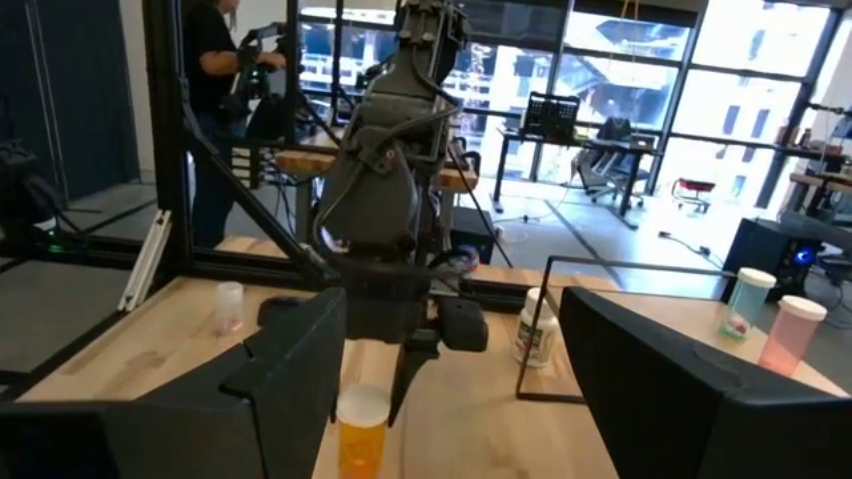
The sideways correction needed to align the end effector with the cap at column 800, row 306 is twenty-seven centimetres right.
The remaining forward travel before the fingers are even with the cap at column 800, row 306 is eighteen centimetres.
